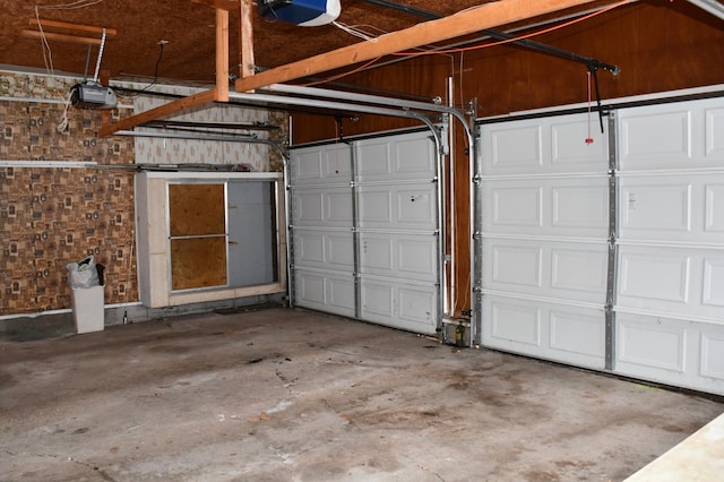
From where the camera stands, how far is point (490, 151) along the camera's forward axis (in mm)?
6277

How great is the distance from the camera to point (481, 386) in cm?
523

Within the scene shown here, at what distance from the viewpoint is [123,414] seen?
469cm

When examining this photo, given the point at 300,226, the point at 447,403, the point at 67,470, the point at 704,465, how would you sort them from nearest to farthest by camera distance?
the point at 704,465 < the point at 67,470 < the point at 447,403 < the point at 300,226

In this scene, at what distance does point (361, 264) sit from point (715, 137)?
4.39 metres

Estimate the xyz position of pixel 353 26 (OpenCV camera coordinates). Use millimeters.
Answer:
(-80, -2020, 5816)

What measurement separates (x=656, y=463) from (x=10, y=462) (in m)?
3.71

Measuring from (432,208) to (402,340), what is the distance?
5.00 ft

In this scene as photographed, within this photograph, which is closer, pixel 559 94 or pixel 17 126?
pixel 559 94

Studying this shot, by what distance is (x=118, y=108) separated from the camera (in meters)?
8.17

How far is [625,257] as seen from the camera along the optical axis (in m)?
5.32

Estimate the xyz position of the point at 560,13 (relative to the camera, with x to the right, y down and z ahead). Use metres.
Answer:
(1.73, -1.98, 5.38)

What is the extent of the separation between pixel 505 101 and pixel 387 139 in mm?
1704

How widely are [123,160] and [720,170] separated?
688cm

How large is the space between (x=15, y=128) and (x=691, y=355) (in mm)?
7618

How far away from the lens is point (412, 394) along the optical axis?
5.06 m

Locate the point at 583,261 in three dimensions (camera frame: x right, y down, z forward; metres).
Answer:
(2.00, 0.19, 5.59)

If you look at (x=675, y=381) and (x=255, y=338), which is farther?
(x=255, y=338)

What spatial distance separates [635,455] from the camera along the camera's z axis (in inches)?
150

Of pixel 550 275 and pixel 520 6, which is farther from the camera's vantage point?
pixel 550 275

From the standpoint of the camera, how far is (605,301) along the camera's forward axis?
5445mm

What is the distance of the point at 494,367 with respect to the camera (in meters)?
5.80

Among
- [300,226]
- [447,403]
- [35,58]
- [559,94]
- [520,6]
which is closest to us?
[520,6]
